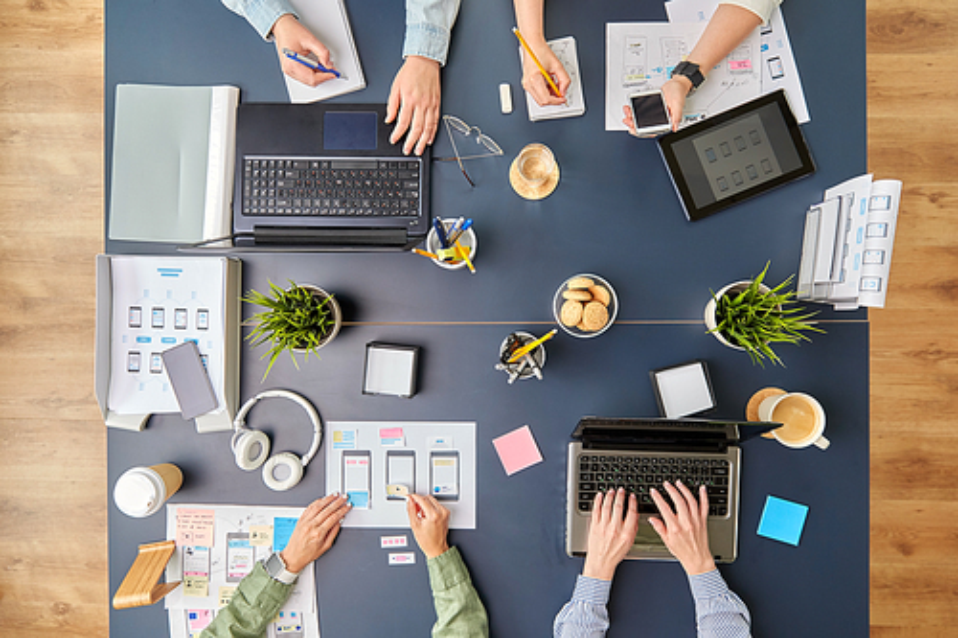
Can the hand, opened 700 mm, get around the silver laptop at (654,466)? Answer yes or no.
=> Yes.
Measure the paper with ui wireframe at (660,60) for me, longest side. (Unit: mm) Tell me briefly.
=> Estimated 296 mm.
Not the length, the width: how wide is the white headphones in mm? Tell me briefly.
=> It measures about 174 mm.
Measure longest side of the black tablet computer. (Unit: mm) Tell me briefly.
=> 255 mm, roughly.
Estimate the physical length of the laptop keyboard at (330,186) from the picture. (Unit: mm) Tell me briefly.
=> Around 336 mm, longest side.
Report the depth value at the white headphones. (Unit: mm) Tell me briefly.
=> 1118 mm, roughly.
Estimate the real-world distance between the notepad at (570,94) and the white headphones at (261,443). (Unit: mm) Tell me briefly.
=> Around 904 mm, point to point.
